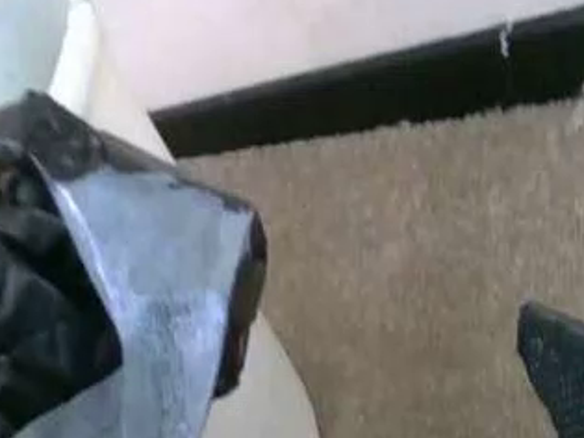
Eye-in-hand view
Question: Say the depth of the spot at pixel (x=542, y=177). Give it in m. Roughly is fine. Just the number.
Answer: 0.43

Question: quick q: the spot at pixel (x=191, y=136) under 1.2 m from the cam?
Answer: yep

